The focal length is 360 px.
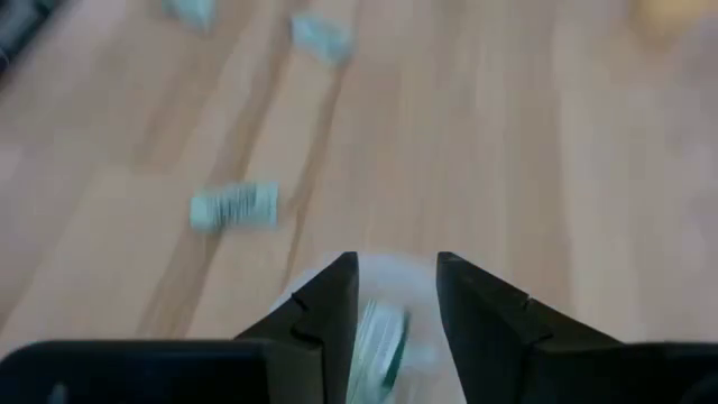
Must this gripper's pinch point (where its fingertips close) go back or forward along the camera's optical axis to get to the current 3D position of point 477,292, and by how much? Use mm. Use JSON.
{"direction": "back", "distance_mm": 31}

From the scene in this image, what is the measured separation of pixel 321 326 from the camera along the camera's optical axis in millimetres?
63

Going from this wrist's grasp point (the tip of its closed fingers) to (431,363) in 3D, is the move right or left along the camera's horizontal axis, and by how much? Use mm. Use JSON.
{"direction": "right", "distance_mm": 31}

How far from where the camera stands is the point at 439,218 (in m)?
0.260

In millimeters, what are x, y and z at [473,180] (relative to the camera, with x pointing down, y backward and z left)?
(-19, -275, -85)

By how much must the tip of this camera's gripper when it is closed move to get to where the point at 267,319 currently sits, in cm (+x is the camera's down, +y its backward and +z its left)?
(0.2, 4.3, 2.8)

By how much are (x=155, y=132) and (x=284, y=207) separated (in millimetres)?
113

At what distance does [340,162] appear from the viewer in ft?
0.881

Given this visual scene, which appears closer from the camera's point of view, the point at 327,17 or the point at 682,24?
the point at 327,17

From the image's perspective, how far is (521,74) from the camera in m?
0.327

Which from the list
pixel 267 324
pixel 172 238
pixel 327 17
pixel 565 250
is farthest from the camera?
pixel 327 17

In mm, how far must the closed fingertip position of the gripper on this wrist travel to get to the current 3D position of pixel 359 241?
139

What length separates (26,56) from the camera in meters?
0.271

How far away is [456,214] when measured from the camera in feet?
0.860

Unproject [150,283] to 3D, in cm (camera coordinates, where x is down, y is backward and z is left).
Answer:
(4.9, -22.4, 13.1)

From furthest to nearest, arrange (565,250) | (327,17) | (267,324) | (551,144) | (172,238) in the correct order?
1. (327,17)
2. (551,144)
3. (565,250)
4. (172,238)
5. (267,324)

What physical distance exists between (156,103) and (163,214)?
0.092 metres

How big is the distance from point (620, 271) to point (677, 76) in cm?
23.1

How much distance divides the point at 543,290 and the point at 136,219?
0.913 ft

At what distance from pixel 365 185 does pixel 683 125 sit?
301 millimetres

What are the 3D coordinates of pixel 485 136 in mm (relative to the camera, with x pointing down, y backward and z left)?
(-55, -292, -100)

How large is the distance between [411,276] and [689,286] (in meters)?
0.209

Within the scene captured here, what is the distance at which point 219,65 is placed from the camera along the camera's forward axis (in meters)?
0.292

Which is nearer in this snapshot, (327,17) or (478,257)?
(478,257)

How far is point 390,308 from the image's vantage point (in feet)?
0.710

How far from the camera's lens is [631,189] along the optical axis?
0.288 m

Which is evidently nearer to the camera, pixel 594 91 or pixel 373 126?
pixel 373 126
